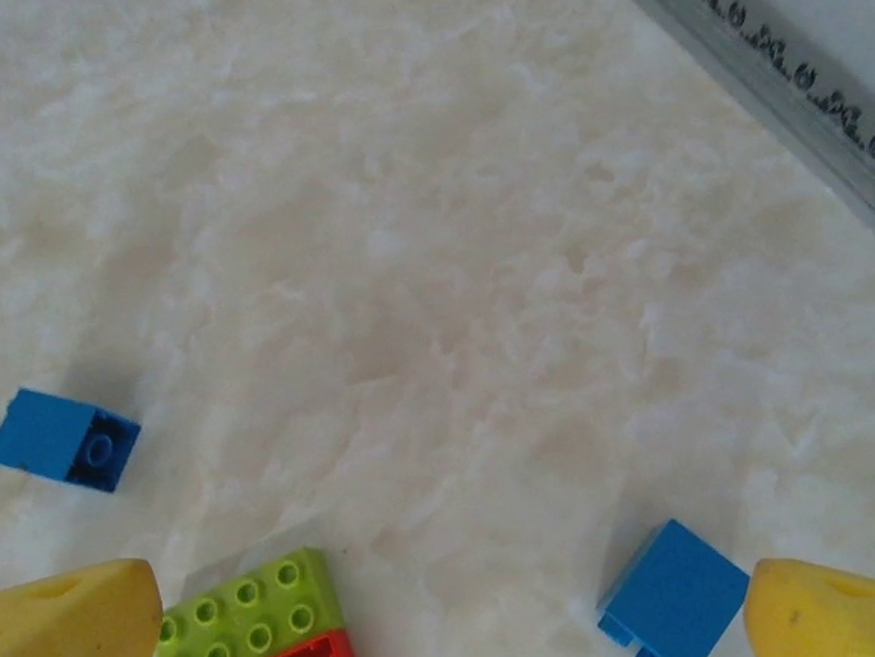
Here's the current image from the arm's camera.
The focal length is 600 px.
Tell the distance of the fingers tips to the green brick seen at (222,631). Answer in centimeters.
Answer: About 15.6 cm.
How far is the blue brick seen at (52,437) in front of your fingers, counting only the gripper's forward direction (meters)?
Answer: It's 0.131 m.
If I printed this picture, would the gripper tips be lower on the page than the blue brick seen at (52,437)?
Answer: Yes.
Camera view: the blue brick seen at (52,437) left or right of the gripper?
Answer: Left!
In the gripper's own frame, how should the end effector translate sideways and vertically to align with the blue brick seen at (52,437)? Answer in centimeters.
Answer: You'd move 15.8 cm left and 5.6 cm down.
